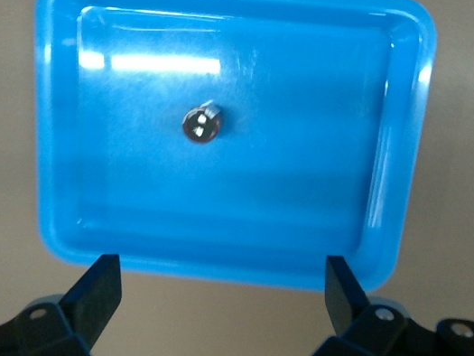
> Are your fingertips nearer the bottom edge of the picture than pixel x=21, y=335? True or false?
False.
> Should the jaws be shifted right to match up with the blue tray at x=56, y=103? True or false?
False.
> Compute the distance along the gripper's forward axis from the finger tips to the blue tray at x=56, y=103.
Approximately 15.2 cm.
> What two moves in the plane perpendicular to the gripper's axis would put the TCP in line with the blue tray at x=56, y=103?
Left by 15.7 cm / up by 8.4 cm.
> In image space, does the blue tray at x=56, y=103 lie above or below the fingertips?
Above.
